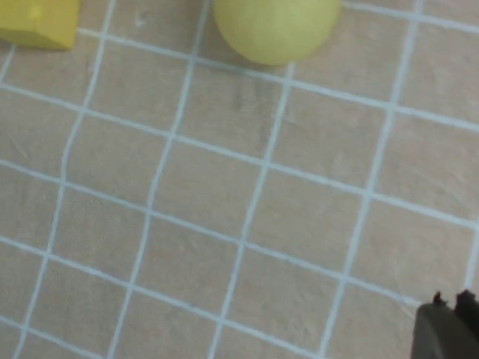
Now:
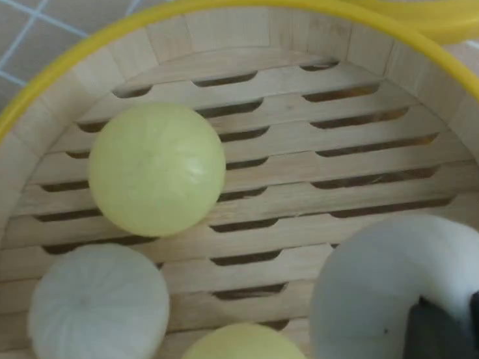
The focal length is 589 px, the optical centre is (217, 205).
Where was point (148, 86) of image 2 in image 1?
out of view
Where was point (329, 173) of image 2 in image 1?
out of view
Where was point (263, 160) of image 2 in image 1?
out of view
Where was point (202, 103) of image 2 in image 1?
out of view
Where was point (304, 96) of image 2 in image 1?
out of view
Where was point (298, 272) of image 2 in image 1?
out of view
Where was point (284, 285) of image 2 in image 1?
out of view
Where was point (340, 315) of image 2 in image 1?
out of view
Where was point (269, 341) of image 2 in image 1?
out of view
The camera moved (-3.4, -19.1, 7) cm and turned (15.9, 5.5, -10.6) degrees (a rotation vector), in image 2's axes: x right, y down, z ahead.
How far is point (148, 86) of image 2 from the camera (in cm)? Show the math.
Match in image 1: out of view, so can't triangulate
Depth: about 26.7 cm
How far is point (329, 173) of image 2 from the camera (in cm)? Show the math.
Match in image 1: out of view, so can't triangulate
Depth: about 25.3 cm
